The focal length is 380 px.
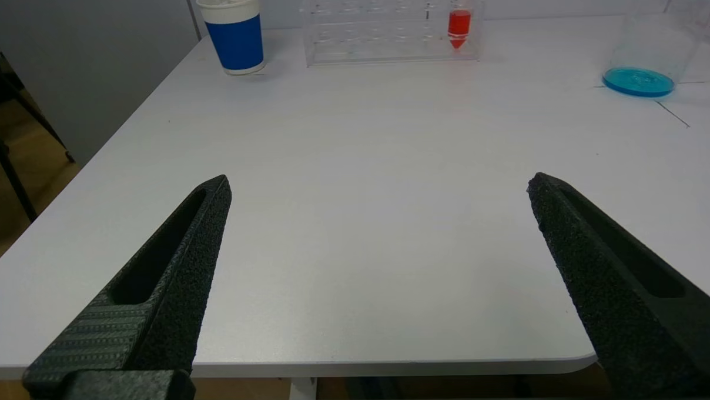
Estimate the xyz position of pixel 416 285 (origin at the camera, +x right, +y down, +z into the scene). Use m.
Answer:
(0.040, 0.056, 0.250)

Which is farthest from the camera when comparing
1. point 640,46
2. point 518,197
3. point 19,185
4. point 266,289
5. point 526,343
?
point 19,185

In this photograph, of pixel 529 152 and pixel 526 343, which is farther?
pixel 529 152

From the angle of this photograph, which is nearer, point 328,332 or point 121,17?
point 328,332

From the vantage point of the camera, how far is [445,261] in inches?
10.36

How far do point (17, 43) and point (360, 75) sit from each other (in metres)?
0.761

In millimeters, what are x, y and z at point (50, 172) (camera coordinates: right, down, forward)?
(-1376, -127, 1694)

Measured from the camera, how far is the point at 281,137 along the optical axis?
0.396 meters

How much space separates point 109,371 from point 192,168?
32.8cm

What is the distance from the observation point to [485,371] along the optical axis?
21.4cm

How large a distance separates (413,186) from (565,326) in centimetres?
15.3

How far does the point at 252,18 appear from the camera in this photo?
0.485 metres

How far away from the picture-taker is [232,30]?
47.9 cm

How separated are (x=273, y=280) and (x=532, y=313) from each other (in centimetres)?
16.7

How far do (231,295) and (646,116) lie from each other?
0.436 metres

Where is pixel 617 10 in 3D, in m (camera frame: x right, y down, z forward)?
(0.453, -0.326, 0.645)

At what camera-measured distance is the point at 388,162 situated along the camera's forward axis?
35.4 centimetres

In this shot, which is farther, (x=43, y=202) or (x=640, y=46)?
(x=43, y=202)

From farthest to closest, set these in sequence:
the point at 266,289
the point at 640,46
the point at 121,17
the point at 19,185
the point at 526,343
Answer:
the point at 19,185, the point at 121,17, the point at 640,46, the point at 266,289, the point at 526,343

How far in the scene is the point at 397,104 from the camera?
0.436 m

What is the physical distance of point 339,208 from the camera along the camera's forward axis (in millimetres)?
310

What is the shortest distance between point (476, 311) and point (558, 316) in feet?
0.157

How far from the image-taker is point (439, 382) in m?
0.232
